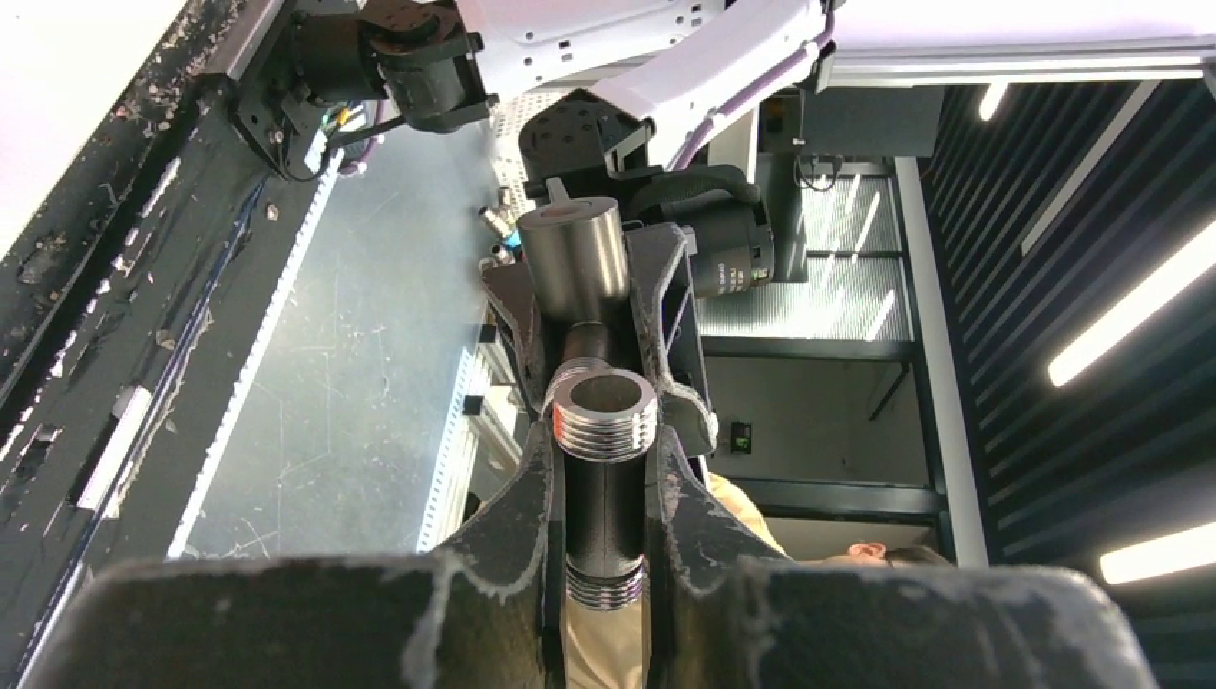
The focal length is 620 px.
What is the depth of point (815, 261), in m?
4.493
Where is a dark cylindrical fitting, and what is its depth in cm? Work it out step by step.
Location: (571, 236)
Edges: (564, 202), (586, 320)
Size in the image = sqrt((586 - 564)^2 + (320 - 202)^2) = 120 px
Real size: about 3.5 cm
Depth = focal length * real size / size in the image = 620 * 3.5 / 120 = 18.1 cm
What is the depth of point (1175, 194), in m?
2.423
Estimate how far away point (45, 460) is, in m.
0.304
